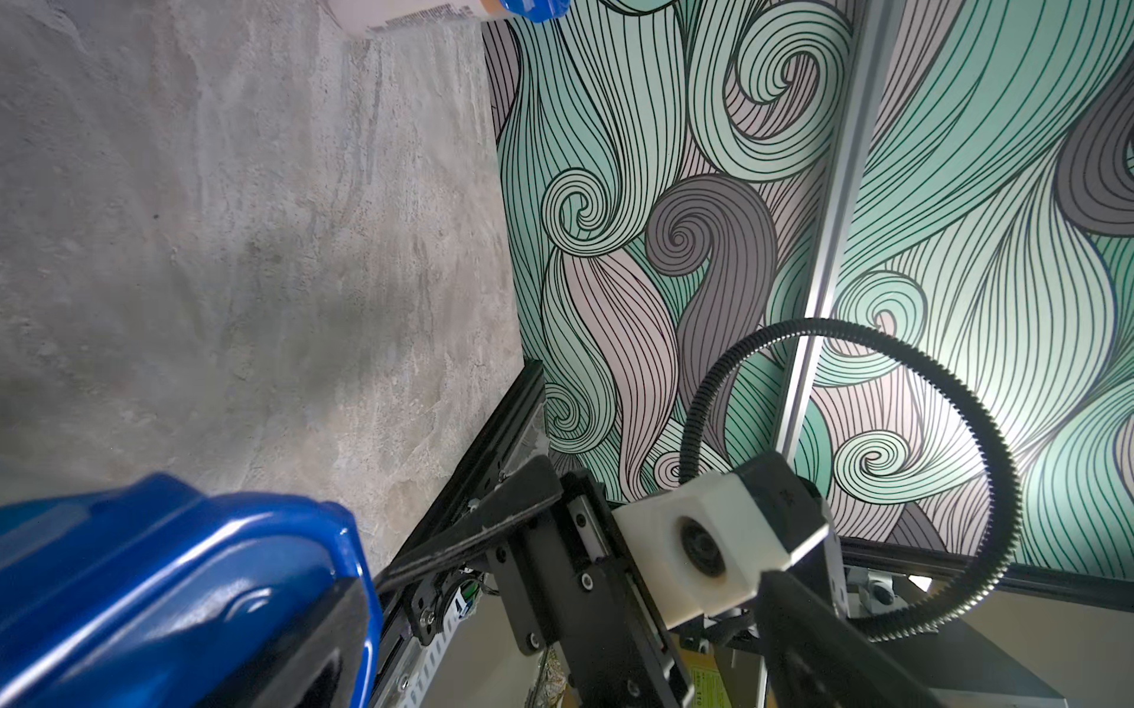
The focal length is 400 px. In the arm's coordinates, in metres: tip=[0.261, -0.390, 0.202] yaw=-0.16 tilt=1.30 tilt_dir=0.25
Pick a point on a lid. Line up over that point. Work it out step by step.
Lid: pixel (154, 583)
Going straight down, the gripper lands at: (64, 492)
Offset right in the picture ~ -0.047 m (as if seen from straight overhead; perspective puts the point's pixel right of the landing spot)
Offset up in the picture ~ 0.020 m (as if seen from straight overhead; perspective puts the point's pixel below the landing spot)
Picture right, in the arm's axes = (cos(yaw), sin(yaw)) = (cos(-0.16), sin(-0.16)) = (0.987, -0.159)
Picture up, in the arm's axes = (-sin(yaw), cos(yaw)) = (0.159, 0.987)
Move = offset right * picture right + offset up * picture up = -0.047 * (0.987, -0.159) + 0.020 * (0.159, 0.987) = (-0.043, 0.027) m
Goal = tip + move = (0.261, -0.390) + (-0.043, 0.027) = (0.218, -0.363) m
Distance to move = sqrt((-0.043)**2 + 0.027**2) = 0.051 m
Lined up already (within 0.02 m)? 0.051 >= 0.02, so no
